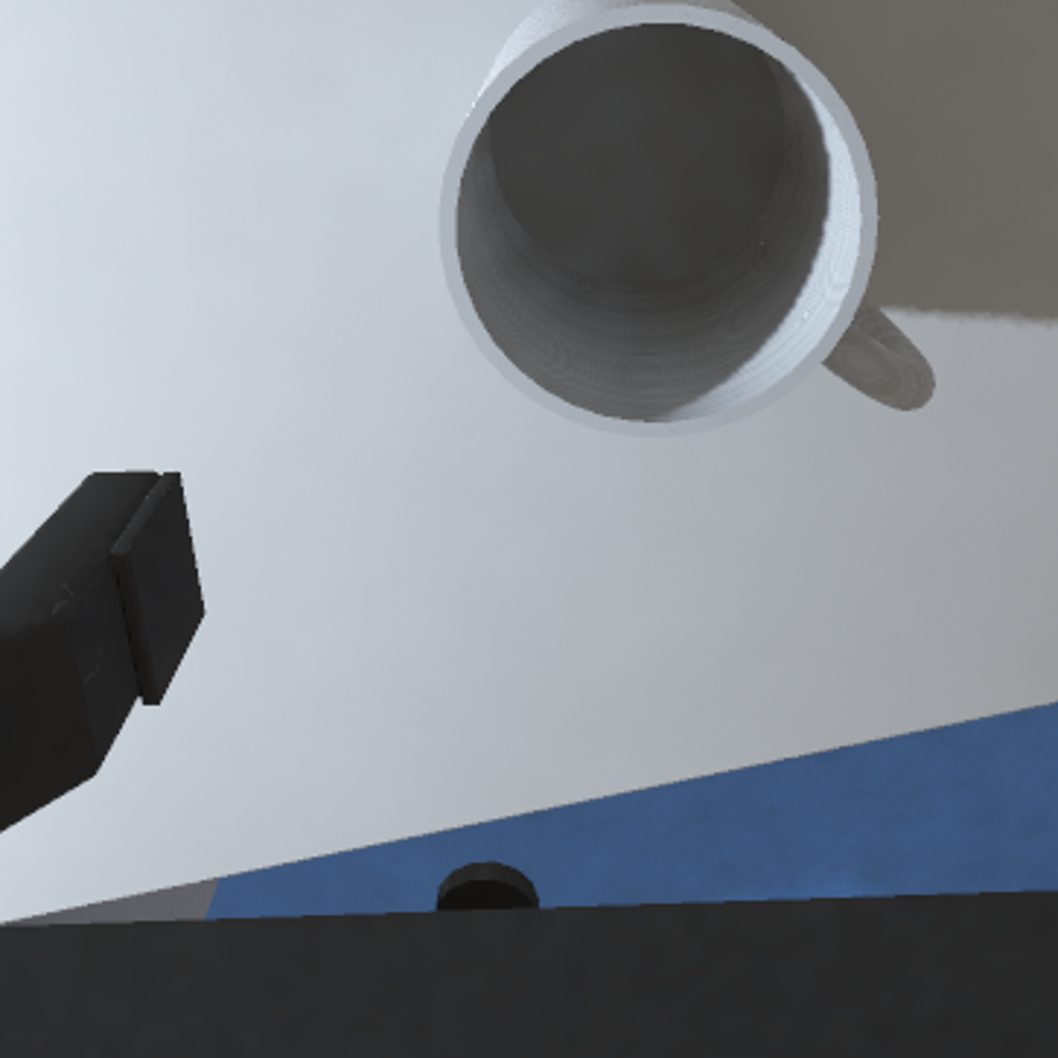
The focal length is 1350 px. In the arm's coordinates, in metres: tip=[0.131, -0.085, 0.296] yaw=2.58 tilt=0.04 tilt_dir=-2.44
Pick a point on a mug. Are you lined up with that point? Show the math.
Mug: pixel (665, 217)
Where the gripper would land: (639, 152)
Gap right in the image ≈ 0.005 m
Gap up in the image ≈ -0.016 m
Image right, in the arm's axes = (cos(yaw), sin(yaw)) = (cos(2.58), sin(2.58)) = (-0.846, 0.533)
Image up, in the arm's axes = (-sin(yaw), cos(yaw)) = (-0.533, -0.846)
Move = gap right × image right + gap up × image up = 0.005 × (-0.846, 0.533) + (-0.016) × (-0.533, -0.846) = (0.004, 0.016) m
Target = tip + move = (0.131, -0.085) + (0.004, 0.016) = (0.135, -0.069) m
Length of the move = √(0.004² + 0.016²) = 0.016 m
Lined up (within 0.02 m)? 0.016 < 0.02, so yes
